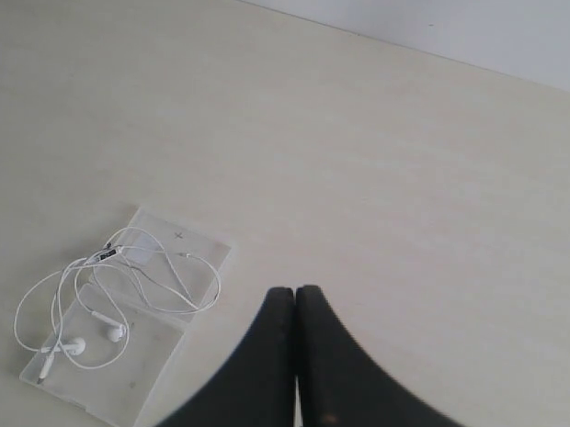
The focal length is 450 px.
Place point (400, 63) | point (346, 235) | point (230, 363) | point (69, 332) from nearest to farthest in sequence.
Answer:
point (230, 363), point (69, 332), point (346, 235), point (400, 63)

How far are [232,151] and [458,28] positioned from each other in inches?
13.06

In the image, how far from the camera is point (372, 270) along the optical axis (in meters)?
0.466

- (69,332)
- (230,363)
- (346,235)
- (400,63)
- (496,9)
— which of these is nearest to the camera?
(230,363)

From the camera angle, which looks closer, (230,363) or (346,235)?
(230,363)

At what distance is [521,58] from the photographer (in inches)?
22.80

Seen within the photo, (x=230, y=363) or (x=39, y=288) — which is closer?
(x=230, y=363)

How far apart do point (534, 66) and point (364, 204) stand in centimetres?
30.5

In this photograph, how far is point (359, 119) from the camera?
0.569 meters

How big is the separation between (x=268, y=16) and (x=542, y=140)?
1.350ft

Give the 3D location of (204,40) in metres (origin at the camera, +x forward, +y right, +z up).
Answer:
(0.636, -0.114, 0.245)

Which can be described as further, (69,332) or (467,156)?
(467,156)

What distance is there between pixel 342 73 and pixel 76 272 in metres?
0.408

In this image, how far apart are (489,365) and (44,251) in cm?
44.5

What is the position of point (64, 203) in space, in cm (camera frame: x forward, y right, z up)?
(49.7, -23.9, 1.1)

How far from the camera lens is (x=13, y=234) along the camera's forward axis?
1.563ft

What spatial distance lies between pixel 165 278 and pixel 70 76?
1.053 ft

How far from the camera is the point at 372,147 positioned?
1.795 feet

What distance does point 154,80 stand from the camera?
594mm

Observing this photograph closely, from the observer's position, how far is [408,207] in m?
0.505

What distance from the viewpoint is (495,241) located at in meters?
0.485

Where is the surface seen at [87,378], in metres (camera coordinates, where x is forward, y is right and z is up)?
(0.410, -0.173, -0.145)

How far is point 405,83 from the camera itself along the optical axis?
0.604 metres
